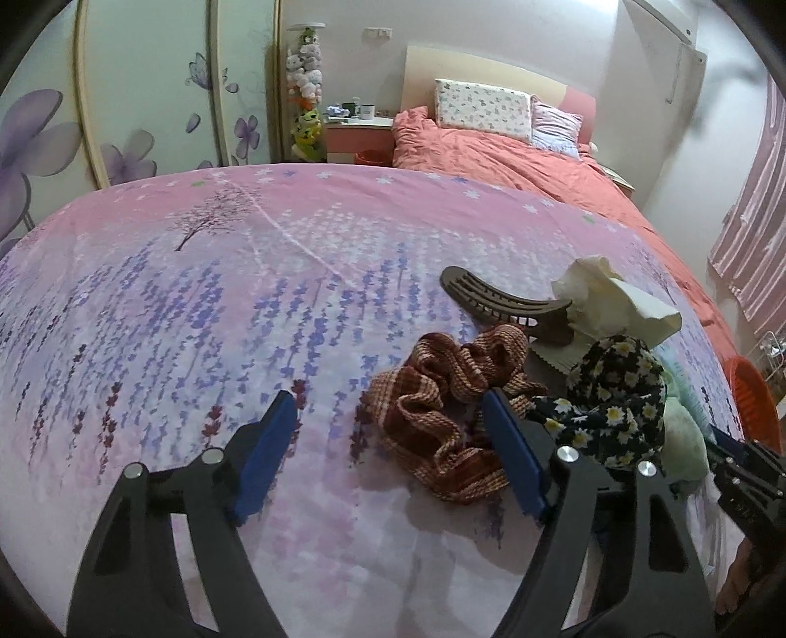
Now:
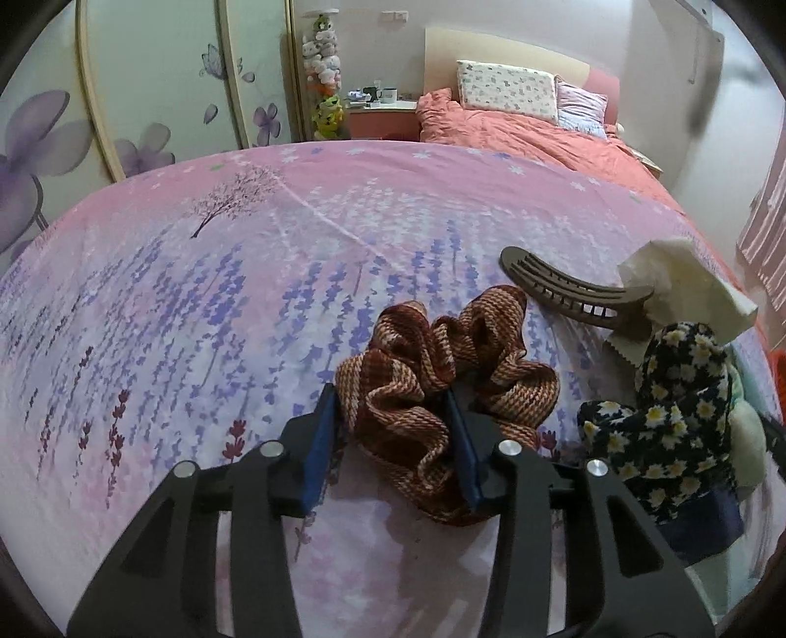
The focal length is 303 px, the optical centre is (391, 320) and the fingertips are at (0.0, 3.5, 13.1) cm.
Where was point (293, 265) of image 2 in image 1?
[264, 279]
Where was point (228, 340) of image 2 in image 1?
[208, 341]
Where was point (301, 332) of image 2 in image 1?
[268, 336]
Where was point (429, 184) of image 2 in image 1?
[386, 209]
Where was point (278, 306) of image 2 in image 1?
[250, 315]
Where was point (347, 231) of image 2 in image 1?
[310, 251]
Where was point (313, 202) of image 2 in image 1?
[283, 224]
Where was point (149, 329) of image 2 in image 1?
[139, 330]
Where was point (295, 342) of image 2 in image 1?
[264, 344]
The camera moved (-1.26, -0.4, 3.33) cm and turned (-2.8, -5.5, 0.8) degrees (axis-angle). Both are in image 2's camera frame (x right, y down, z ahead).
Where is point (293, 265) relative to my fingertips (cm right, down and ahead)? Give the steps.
Match in image 1: (264, 279)
Lens distortion: small
Corrected for the turn = (264, 279) rotated by (2.8, 5.5, -0.8) degrees = (296, 267)
Parallax in x = 296 - 293 = 3 px, too small to triangulate
Depth by eye ≈ 18.4 cm
Right of the camera ≈ -6.2 cm
Down from the camera ≈ -3.5 cm
From the fingertips = (right, down, depth) - fingertips = (-6.2, -3.5, 18.4) - (0.0, 3.5, 13.1) = (-6.2, -7.0, 5.3) cm
Between the fingers? no
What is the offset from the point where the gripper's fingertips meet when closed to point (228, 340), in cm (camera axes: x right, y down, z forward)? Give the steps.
Match in image 1: (208, 341)
Lens distortion: too large to triangulate
Depth by eye ≈ 14.7 cm
Right of the camera ≈ -8.8 cm
Down from the camera ≈ 1.1 cm
From the fingertips = (right, down, depth) - fingertips = (-8.8, 1.1, 14.7) - (0.0, 3.5, 13.1) = (-8.8, -2.4, 1.6) cm
Between the fingers? no
